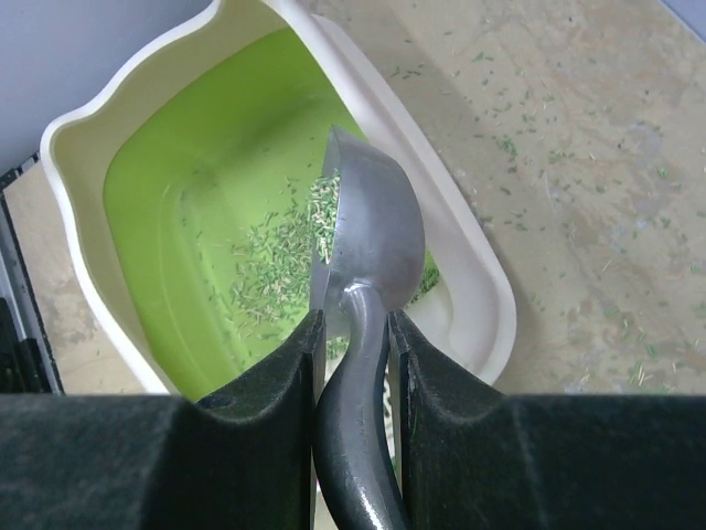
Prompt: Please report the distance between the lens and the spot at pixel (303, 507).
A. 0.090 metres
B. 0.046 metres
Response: A.

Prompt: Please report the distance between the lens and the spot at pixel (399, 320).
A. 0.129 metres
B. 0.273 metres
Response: A.

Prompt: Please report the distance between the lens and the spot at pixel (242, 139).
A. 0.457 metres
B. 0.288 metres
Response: A.

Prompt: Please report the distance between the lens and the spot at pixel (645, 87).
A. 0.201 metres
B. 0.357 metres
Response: B.

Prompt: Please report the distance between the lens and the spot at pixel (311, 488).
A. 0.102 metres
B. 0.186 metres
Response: A.

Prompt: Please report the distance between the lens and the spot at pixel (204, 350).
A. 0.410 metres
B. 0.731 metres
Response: A.

